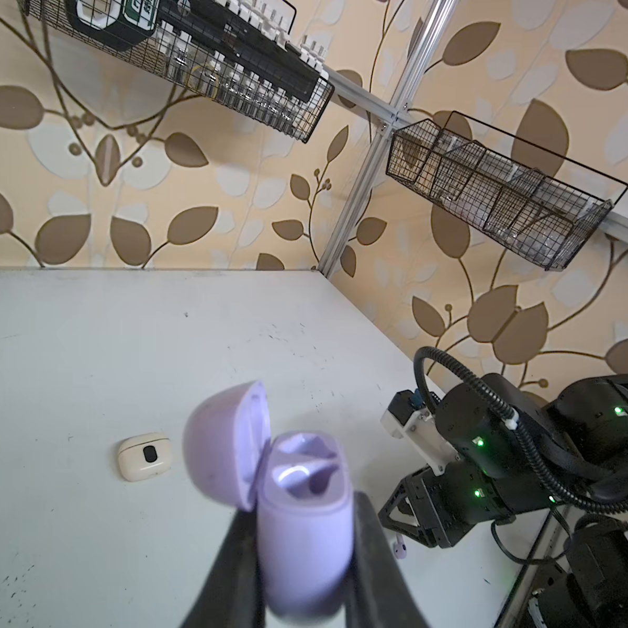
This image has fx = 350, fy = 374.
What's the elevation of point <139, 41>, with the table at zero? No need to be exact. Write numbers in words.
three hundred forty-seven millimetres
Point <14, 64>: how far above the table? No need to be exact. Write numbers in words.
two hundred sixty millimetres
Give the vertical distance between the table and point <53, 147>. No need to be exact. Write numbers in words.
one hundred seventy-four millimetres
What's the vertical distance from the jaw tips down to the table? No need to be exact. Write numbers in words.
two hundred ninety millimetres
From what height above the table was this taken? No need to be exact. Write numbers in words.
three hundred seventy-six millimetres
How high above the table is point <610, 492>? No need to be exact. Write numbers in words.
two hundred thirty-seven millimetres
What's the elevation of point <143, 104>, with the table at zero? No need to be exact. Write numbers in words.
two hundred sixty-three millimetres
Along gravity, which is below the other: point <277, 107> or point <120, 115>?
point <120, 115>
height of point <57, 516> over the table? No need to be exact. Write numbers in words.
zero millimetres
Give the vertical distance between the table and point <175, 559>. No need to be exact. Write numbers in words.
zero millimetres
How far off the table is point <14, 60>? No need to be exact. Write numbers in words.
two hundred sixty-four millimetres
